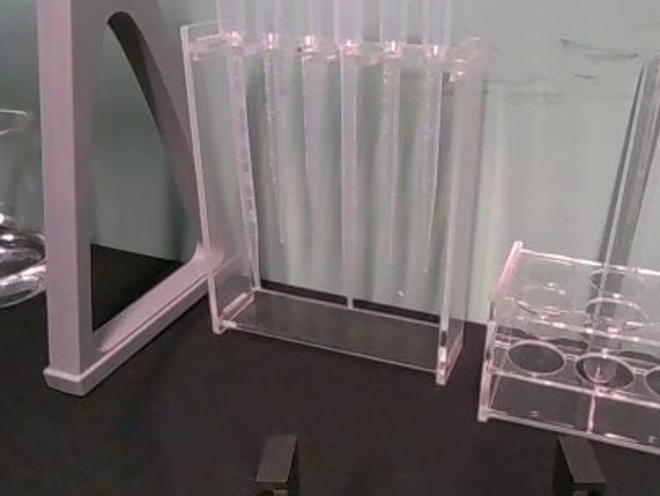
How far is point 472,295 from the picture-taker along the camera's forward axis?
41.8 cm

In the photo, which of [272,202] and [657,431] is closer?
[657,431]

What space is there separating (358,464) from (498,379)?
99mm

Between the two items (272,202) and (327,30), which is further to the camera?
(272,202)

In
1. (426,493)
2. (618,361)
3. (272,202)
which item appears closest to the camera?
(426,493)

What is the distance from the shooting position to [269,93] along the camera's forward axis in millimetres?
412

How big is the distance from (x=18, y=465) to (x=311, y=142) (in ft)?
0.79

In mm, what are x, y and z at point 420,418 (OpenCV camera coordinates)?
(48, 91, 336)

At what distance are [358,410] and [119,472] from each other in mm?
121

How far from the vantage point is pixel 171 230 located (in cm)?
51.1

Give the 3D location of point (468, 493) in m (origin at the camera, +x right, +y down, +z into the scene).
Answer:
(0.064, 0.113, 0.289)

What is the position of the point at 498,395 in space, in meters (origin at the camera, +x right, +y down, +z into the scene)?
(0.093, 0.082, 0.345)

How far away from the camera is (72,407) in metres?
0.36

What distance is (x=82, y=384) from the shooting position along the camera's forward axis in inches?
14.20

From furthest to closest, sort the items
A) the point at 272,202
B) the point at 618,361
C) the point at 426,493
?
the point at 272,202, the point at 618,361, the point at 426,493

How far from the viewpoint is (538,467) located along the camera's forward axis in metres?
0.30

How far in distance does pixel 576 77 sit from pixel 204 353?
26.9 cm

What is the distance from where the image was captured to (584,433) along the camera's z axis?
31.7 centimetres

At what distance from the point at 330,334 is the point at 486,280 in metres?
0.11

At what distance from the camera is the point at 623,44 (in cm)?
31.8

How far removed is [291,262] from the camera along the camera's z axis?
46.6cm
